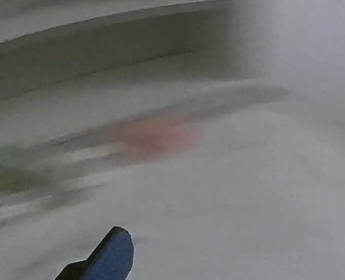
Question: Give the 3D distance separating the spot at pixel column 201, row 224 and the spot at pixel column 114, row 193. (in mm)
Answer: About 90 millimeters apart.

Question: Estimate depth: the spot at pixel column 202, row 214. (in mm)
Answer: It's roughly 271 millimeters from the lens.

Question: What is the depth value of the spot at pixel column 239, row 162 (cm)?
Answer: Approximately 32.2 centimeters.

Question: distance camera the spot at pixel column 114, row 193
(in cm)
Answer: 29.9 centimeters from the camera.

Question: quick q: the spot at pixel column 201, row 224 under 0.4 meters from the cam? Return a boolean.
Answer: true

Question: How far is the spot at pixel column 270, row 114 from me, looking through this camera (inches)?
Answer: That's 15.3 inches.

